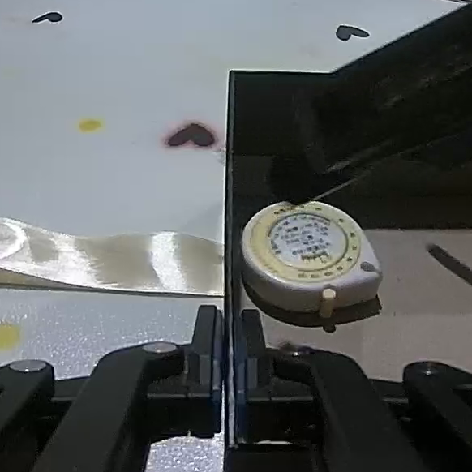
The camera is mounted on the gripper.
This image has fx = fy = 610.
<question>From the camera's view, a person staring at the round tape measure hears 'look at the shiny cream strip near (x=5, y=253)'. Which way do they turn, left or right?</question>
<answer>left</answer>
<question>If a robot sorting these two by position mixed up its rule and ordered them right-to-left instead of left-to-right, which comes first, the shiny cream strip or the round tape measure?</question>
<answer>the round tape measure</answer>
